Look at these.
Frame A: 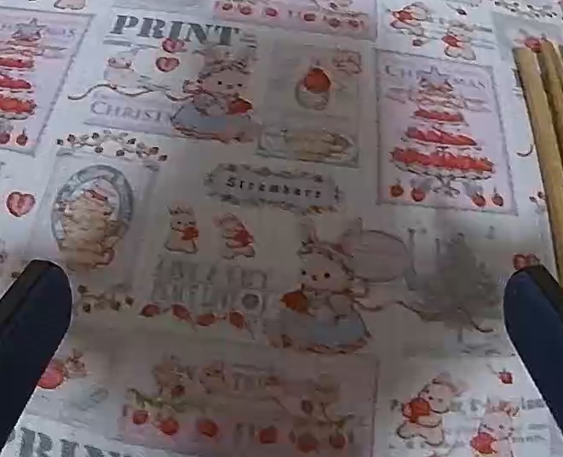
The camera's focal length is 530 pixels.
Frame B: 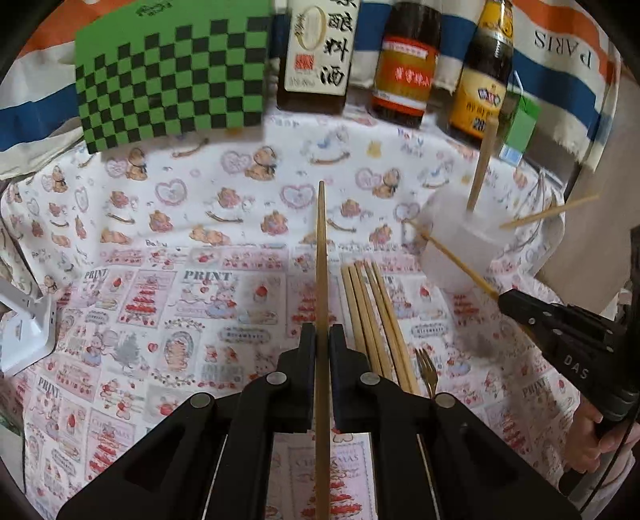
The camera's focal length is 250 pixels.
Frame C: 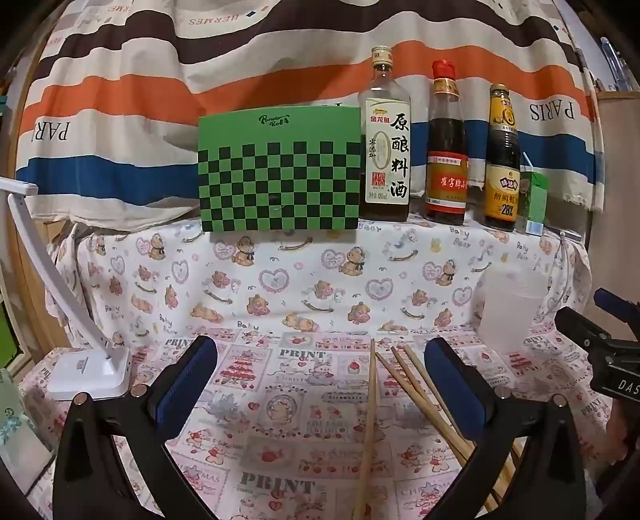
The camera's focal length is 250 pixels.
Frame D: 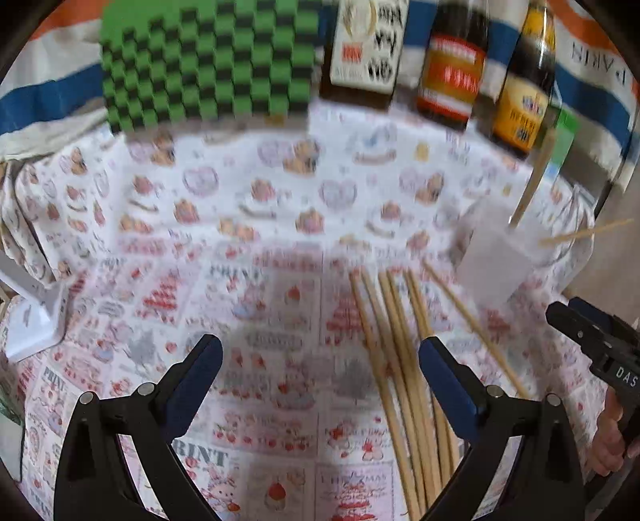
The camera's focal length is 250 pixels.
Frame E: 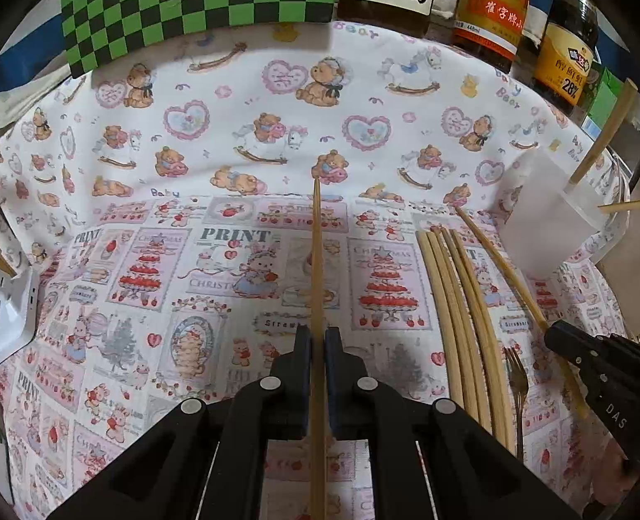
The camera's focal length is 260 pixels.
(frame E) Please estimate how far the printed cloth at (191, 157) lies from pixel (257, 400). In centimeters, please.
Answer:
18.1
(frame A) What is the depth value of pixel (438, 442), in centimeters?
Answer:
14.3
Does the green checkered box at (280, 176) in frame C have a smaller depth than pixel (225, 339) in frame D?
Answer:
no
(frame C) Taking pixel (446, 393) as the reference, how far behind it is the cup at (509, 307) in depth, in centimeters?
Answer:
15.4
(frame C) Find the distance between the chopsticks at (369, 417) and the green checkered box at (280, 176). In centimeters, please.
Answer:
24.4
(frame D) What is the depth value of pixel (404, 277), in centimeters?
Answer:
25.0
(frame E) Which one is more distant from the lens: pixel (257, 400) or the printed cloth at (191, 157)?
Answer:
printed cloth at (191, 157)
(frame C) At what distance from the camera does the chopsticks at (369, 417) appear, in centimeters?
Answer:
18.7
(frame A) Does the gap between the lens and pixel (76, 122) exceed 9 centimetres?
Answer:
yes
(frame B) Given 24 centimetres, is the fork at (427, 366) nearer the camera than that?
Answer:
yes
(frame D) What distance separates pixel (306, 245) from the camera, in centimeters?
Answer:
26.6
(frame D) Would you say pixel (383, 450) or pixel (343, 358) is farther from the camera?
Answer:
pixel (343, 358)
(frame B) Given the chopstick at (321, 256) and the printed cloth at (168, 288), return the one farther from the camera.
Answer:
printed cloth
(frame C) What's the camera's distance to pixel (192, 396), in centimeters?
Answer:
7.4
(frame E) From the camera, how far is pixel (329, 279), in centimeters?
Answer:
16.5
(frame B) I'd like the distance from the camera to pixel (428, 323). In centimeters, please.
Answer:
22.6
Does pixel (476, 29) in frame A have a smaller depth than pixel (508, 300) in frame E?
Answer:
no
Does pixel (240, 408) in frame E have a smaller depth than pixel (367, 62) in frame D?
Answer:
yes
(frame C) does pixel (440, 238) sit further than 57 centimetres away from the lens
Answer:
no
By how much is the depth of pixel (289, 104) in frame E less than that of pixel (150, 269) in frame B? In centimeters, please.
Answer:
8.2
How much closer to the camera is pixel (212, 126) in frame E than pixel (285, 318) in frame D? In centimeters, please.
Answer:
4.8
